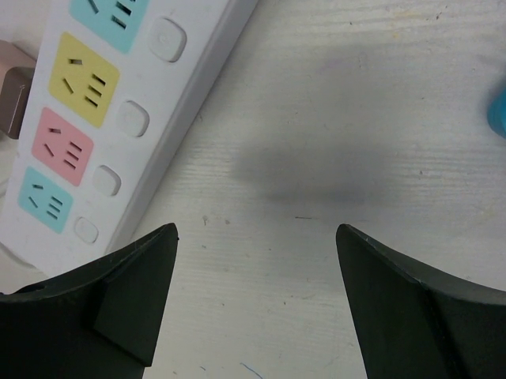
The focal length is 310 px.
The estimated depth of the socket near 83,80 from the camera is 0.151 m.
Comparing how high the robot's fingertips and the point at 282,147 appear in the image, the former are lower.
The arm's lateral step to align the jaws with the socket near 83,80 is 0.085 m to the left.
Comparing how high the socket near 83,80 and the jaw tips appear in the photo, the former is higher.
